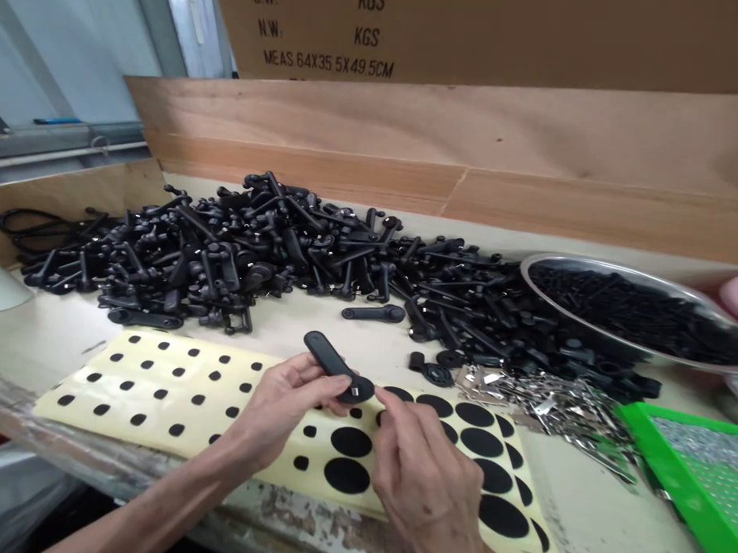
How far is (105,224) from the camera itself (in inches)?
16.47

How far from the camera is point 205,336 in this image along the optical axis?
1.005 feet

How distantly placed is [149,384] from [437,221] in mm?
589

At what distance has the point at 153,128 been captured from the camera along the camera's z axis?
1.496ft

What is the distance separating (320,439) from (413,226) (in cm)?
50.1

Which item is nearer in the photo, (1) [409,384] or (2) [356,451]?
(2) [356,451]

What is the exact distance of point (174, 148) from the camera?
48.5 centimetres

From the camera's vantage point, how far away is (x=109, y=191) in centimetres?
42.6

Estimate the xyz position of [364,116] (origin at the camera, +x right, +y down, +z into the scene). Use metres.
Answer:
(-0.011, -0.357, 0.429)

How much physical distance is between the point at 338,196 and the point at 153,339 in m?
0.479

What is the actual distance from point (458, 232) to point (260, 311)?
0.442m

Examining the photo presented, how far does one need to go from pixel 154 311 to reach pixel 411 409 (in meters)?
0.355

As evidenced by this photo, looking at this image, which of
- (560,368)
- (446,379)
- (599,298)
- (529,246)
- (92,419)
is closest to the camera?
(92,419)

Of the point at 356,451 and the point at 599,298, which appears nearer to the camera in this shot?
the point at 356,451

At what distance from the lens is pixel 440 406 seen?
0.304m

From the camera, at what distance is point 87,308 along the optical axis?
291 millimetres

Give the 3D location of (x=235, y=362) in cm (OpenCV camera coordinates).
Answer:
(-16.4, 14.2, 27.4)

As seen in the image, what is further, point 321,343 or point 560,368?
point 560,368

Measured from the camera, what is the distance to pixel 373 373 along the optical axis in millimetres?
329

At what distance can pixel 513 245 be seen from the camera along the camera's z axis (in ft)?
1.908

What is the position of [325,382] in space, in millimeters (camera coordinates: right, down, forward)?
(-40, 127, 219)

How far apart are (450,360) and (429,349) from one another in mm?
31

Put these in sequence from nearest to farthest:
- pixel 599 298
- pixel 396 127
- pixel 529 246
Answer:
pixel 396 127 → pixel 599 298 → pixel 529 246
